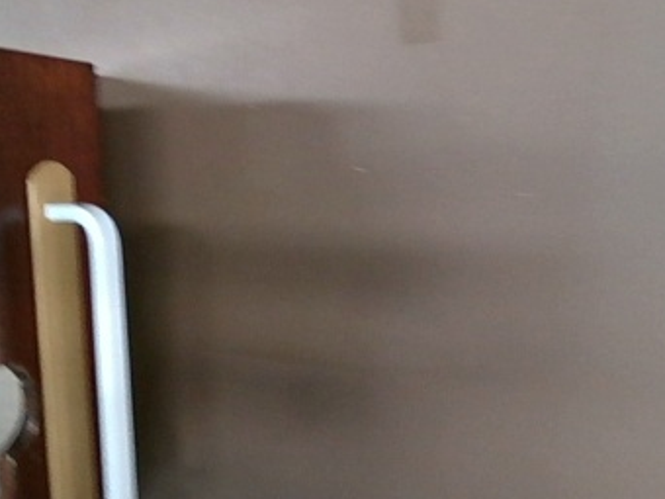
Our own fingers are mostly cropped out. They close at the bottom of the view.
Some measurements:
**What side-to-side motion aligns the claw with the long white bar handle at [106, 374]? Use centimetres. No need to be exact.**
left: 7

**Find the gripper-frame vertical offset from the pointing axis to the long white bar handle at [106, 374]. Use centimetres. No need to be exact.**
down: 5

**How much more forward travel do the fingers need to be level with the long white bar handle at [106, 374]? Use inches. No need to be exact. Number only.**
8

